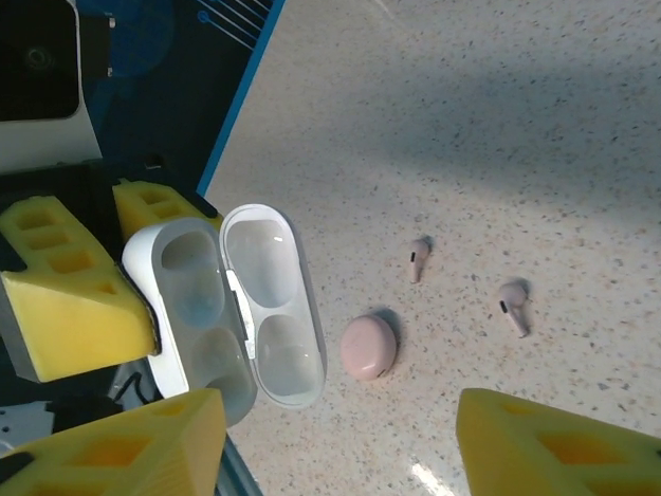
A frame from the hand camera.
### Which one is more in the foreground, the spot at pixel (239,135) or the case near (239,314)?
The case near (239,314).

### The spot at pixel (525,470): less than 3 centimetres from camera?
No.

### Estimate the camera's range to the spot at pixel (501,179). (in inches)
11.2 inches.

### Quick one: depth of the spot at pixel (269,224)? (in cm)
11.5 centimetres.

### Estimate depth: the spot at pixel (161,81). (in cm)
68.1 centimetres.

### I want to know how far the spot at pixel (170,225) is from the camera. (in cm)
10.9 centimetres.

